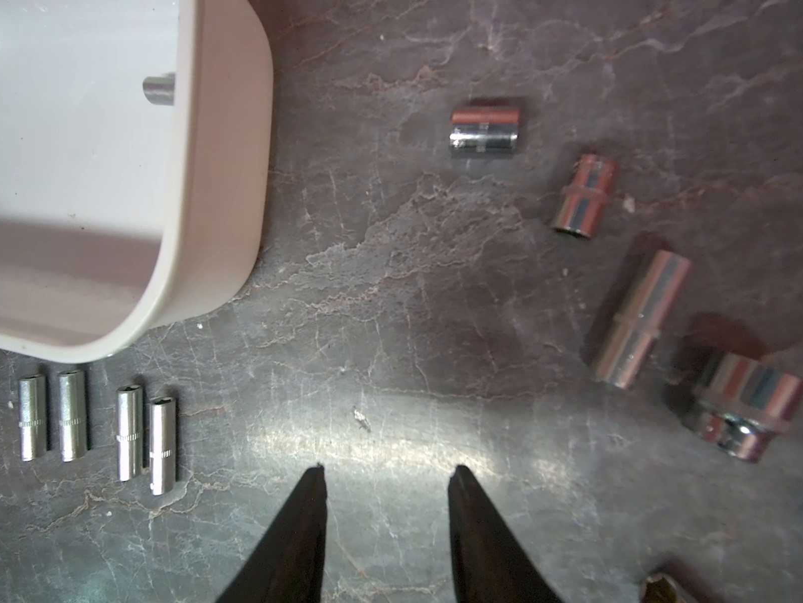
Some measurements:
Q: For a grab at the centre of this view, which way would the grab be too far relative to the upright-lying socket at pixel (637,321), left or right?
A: left
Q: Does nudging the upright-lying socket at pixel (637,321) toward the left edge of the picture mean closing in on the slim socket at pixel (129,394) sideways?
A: yes
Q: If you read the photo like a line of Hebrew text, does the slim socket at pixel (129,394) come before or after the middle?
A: after
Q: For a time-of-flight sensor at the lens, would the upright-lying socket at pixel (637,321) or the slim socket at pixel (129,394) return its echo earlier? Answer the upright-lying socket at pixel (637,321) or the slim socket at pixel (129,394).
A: the upright-lying socket
